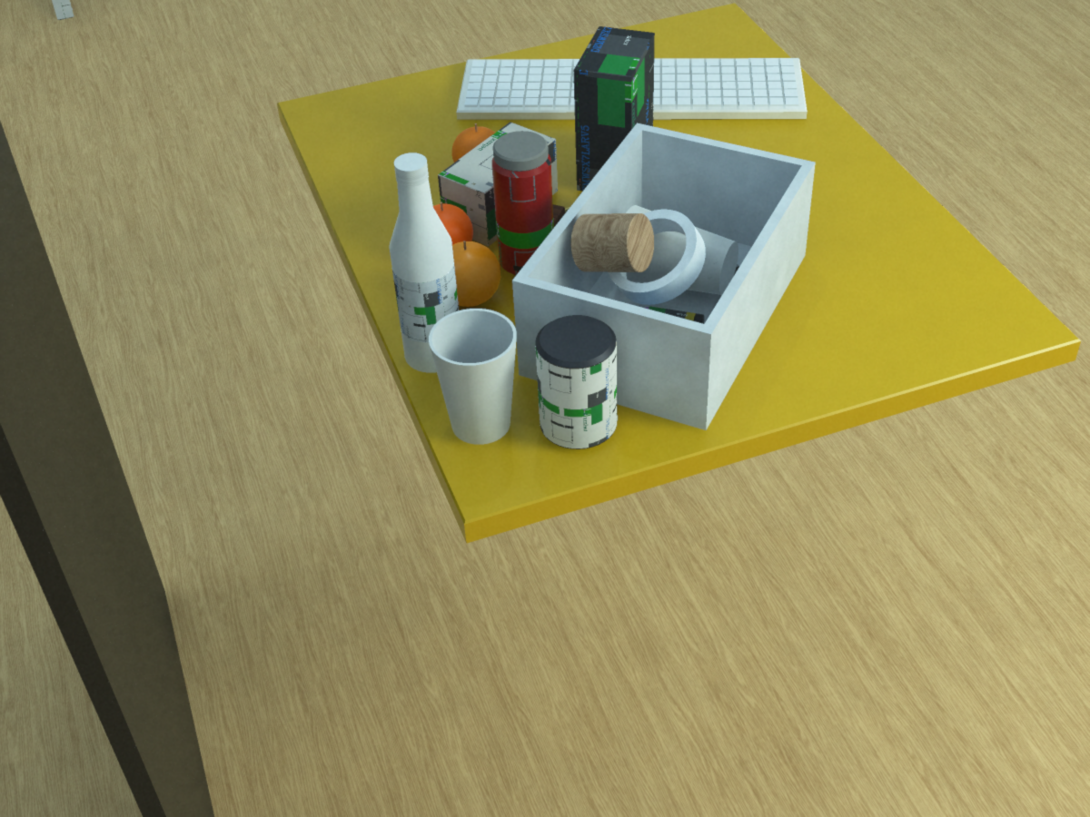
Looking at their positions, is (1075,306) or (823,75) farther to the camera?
(823,75)

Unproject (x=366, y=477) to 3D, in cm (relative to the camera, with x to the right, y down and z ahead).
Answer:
(-31.8, 12.2, 249.6)

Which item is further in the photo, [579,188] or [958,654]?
[958,654]

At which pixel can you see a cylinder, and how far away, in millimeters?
[612,242], 1354 millimeters

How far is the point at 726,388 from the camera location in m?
1.368

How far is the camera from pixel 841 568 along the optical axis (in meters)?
2.300

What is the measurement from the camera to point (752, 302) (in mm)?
1368

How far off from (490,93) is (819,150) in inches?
16.52

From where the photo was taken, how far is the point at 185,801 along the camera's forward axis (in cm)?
162.6

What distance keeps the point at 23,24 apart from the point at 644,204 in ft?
9.257

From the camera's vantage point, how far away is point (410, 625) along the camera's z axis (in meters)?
2.249

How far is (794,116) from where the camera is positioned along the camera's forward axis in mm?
1729

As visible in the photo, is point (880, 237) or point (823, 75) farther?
point (823, 75)

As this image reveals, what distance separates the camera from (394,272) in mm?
1348

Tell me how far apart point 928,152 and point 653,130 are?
1.853m

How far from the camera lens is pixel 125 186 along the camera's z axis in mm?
3204

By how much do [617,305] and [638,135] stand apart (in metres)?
0.289

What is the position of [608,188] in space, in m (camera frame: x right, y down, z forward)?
(0.066, -0.230, 1.462)
